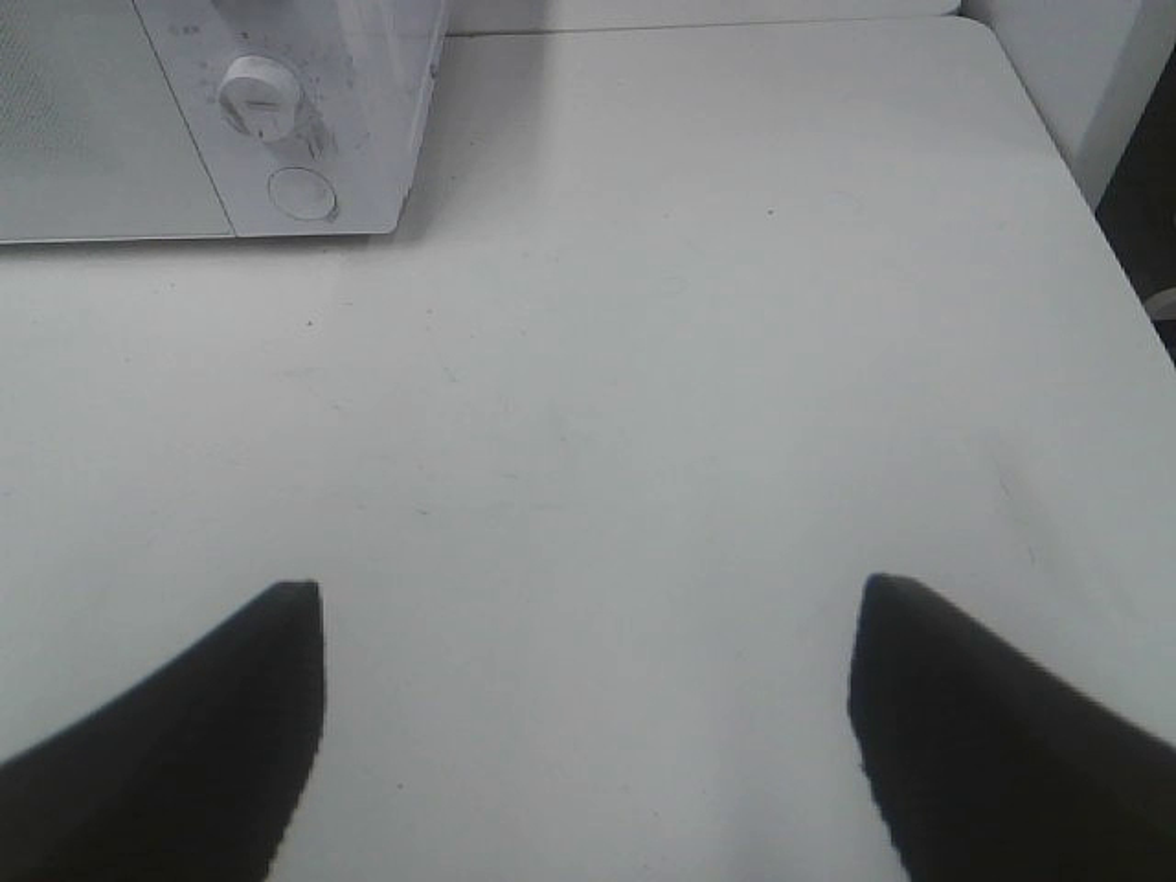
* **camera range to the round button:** 19.7 inches.
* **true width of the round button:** 1.4 inches.
